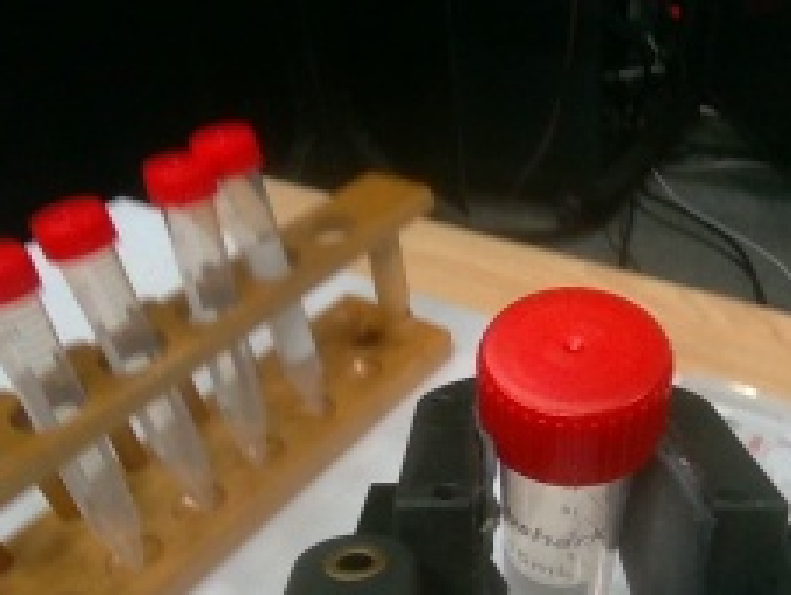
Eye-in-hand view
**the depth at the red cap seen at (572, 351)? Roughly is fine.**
0.07m

